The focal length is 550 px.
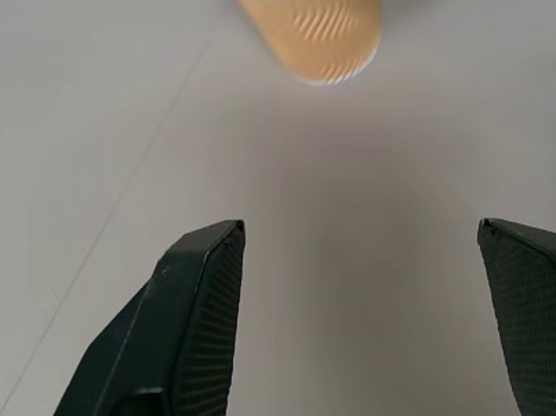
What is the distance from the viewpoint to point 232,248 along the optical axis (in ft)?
0.30

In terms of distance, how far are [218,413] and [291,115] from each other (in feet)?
0.73

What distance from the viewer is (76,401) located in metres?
0.06

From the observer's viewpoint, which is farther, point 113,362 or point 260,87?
point 260,87

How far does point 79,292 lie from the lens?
28.4 cm

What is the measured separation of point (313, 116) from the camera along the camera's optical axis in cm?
28.1

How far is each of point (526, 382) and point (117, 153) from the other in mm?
275

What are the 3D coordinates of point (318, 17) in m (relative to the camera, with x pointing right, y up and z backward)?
(0.018, 0.085, -0.239)

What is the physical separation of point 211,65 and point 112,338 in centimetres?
27.2

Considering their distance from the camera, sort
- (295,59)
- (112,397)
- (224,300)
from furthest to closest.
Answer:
(295,59) → (224,300) → (112,397)

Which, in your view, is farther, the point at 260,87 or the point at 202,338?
the point at 260,87

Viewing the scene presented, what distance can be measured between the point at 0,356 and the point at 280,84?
0.20m

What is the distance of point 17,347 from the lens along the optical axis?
28.2 centimetres

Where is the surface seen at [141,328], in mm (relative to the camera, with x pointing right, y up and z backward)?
(-17, -15, -68)

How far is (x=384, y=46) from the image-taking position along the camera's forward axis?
28.4cm

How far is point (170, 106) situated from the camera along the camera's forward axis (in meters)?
0.32

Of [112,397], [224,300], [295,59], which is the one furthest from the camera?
[295,59]

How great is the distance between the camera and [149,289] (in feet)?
0.24

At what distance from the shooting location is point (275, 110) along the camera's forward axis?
29.0cm

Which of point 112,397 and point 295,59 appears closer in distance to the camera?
point 112,397

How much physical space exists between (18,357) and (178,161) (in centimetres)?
12.8

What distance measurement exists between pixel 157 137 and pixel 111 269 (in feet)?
0.26

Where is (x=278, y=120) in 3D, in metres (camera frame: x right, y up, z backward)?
(0.000, 0.046, -0.287)
